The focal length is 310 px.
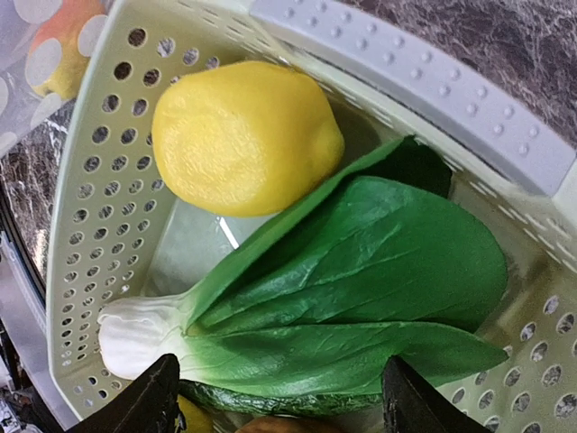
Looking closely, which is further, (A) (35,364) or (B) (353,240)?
(A) (35,364)

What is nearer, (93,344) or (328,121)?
(328,121)

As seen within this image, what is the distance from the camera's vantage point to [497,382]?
0.093m

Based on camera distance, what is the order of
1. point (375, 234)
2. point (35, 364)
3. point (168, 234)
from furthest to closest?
point (35, 364), point (168, 234), point (375, 234)

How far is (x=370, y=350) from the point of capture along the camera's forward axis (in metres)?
0.094

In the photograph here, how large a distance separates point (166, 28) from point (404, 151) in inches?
4.09

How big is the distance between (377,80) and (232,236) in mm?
132

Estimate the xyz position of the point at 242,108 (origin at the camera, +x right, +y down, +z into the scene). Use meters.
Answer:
(-0.012, -0.034, 0.093)

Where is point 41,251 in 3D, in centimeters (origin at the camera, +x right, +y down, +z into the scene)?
(-31.9, 4.5, 32.5)

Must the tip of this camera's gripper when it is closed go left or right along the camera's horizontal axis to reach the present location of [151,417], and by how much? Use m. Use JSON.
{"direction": "left", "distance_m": 0.037}

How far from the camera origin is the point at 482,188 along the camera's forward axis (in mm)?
93

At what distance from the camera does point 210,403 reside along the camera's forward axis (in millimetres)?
173

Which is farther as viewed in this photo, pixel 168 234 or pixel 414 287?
pixel 168 234

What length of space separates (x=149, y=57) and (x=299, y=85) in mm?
66

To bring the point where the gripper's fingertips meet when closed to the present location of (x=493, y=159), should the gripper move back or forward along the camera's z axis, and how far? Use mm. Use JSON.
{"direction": "back", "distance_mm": 39}

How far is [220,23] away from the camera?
0.311ft

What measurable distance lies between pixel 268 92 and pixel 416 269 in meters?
0.073

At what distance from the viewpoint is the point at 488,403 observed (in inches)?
3.49

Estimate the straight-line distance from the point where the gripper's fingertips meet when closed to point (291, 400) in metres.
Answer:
0.070

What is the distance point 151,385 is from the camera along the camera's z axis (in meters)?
0.071

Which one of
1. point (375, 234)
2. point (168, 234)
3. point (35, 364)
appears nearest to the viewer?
point (375, 234)

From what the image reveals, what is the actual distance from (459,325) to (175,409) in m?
0.102

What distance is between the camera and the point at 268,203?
0.104 m

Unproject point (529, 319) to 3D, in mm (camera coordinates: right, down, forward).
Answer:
(109, 45, 100)

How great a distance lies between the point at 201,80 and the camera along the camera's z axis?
0.100 m

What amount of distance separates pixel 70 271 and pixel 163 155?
98 mm

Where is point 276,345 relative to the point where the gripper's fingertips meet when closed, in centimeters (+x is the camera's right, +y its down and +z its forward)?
(-0.2, -0.8, 0.7)
